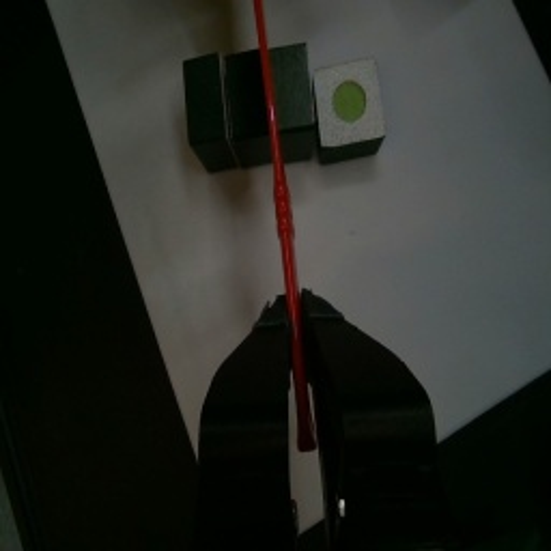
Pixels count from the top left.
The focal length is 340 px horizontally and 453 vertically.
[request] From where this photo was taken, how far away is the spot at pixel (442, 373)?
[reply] 0.207 m
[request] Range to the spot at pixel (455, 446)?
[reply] 0.202 m
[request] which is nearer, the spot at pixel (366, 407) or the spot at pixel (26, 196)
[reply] the spot at pixel (366, 407)
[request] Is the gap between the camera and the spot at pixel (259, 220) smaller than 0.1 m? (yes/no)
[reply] no
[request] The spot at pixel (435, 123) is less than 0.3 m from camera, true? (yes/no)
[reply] yes
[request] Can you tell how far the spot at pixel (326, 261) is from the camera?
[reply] 0.217 m
